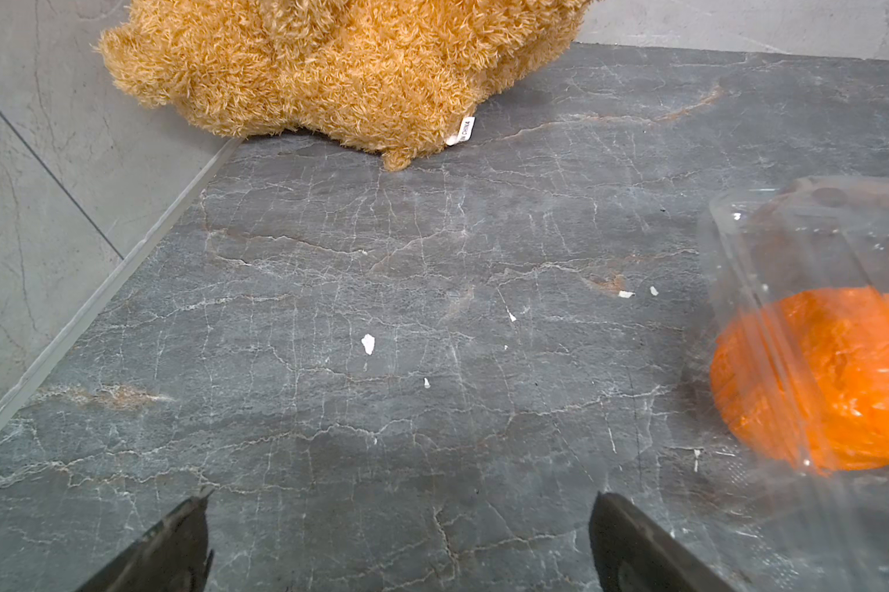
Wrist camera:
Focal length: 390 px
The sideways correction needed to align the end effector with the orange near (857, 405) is 0.127 m to the right.
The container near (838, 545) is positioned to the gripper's right.
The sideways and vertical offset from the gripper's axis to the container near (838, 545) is 0.146 m to the right and 0.037 m down.
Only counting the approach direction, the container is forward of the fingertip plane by 0.020 m.
